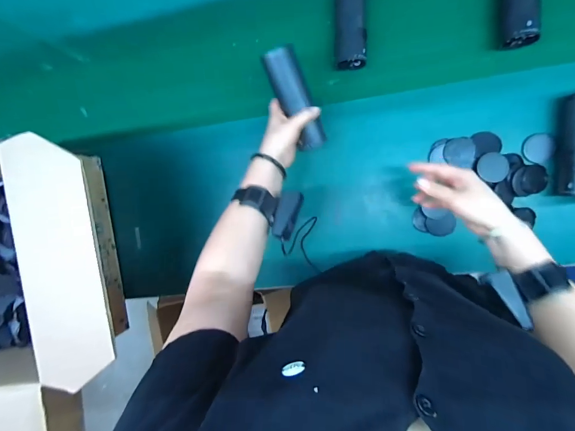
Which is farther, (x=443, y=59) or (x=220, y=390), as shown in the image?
(x=443, y=59)

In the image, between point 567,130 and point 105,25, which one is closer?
point 567,130

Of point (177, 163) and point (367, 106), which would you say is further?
point (177, 163)

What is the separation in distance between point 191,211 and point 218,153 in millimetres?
162

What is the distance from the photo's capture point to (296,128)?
49.6 cm

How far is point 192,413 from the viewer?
0.209 m

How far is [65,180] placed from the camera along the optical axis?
0.526 m

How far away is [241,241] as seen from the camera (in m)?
0.424

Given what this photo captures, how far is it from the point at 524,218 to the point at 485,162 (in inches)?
4.71

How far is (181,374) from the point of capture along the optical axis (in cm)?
26.8

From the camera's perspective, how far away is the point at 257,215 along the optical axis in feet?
1.459

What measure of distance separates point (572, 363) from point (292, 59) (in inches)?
20.61

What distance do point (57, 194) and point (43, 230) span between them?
61 mm

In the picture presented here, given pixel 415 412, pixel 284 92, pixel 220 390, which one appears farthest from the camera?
pixel 284 92

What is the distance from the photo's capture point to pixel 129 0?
1254 millimetres

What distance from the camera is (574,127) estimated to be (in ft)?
1.687

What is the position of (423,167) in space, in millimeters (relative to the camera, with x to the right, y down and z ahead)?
(202, -72, 470)

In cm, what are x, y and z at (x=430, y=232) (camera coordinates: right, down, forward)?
(26.5, 3.2, 58.6)

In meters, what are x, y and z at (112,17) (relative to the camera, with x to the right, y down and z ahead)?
(-0.693, -0.784, 1.249)

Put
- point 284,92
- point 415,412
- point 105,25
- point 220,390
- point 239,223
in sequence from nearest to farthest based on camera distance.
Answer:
point 415,412
point 220,390
point 239,223
point 284,92
point 105,25

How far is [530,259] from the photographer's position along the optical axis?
37.9cm

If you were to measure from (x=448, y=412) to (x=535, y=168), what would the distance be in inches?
20.52

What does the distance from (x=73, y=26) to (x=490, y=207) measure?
1.482m
